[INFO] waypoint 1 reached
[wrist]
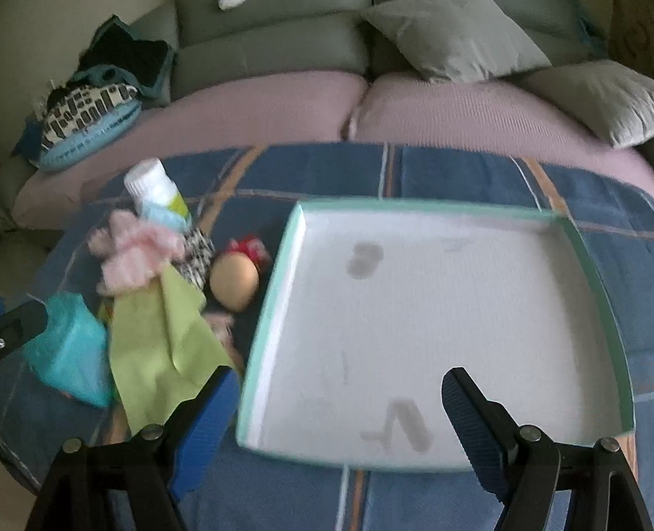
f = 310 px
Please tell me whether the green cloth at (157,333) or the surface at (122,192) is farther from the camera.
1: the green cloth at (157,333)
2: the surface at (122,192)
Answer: 2
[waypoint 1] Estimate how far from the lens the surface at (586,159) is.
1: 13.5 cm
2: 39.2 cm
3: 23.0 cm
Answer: 2
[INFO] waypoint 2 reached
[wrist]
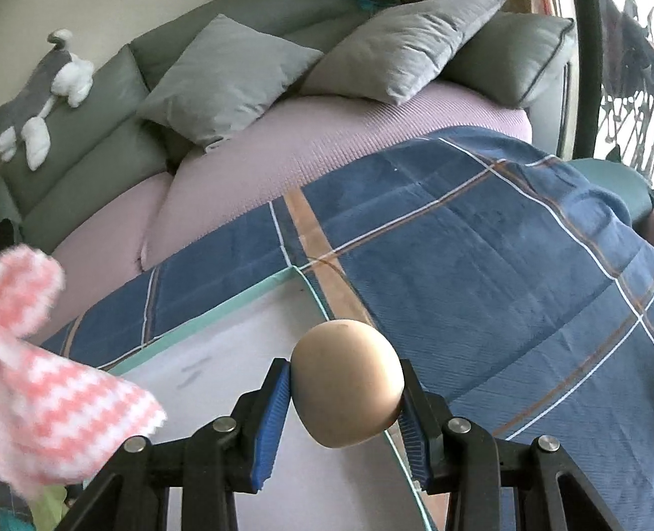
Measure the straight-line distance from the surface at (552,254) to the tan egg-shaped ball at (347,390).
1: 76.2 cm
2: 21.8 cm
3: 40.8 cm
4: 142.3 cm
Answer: 2
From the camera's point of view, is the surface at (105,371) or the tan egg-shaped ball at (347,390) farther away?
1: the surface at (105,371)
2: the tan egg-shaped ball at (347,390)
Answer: 1
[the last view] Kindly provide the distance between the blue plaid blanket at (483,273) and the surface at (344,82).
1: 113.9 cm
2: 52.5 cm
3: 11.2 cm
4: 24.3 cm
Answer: 2
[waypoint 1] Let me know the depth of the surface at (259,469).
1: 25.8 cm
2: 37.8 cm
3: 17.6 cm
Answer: 3
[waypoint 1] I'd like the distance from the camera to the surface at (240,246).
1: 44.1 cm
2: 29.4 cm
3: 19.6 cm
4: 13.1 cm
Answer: 2
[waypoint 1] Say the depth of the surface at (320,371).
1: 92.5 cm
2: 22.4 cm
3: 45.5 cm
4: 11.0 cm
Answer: 2
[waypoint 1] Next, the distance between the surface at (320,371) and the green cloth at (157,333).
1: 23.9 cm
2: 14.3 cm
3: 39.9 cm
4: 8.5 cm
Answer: 2
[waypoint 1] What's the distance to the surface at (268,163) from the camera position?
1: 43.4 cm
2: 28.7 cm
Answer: 1
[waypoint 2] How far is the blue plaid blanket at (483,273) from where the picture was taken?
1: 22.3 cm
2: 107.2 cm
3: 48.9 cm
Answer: 1
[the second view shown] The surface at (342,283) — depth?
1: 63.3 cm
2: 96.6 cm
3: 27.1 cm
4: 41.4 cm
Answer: 3
